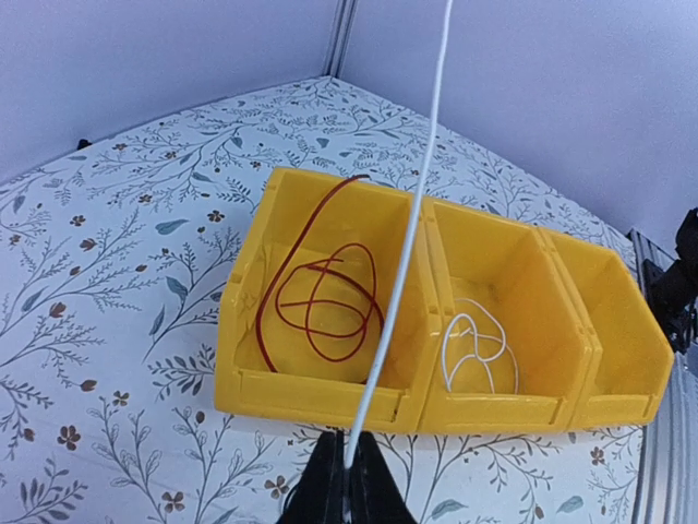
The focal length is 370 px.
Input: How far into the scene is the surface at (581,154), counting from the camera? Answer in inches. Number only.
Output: 22.9
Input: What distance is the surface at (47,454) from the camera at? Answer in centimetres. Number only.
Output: 15.6
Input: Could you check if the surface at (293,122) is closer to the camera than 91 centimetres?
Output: yes
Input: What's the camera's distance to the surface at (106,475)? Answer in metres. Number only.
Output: 0.163
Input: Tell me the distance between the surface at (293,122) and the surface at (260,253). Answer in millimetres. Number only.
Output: 363
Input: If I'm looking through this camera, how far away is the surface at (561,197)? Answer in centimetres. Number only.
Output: 58.0
